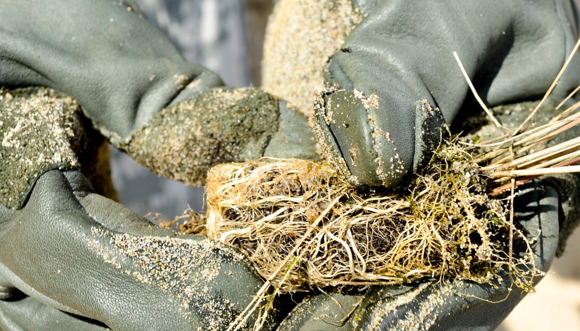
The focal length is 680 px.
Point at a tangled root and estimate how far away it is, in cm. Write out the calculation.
Pixel: (357, 223)
Edge pixels: (198, 220), (522, 236)
Apparent size = √((522 - 198)² + (236 - 220)²) = 324 px
Actual size ≈ 12.0 cm
Distance from the camera = focal length × actual size / apparent size = 680 × 12.0 / 324 = 25.2 cm
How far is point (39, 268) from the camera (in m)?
0.255
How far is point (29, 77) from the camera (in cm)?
28.2
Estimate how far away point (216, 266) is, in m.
0.253
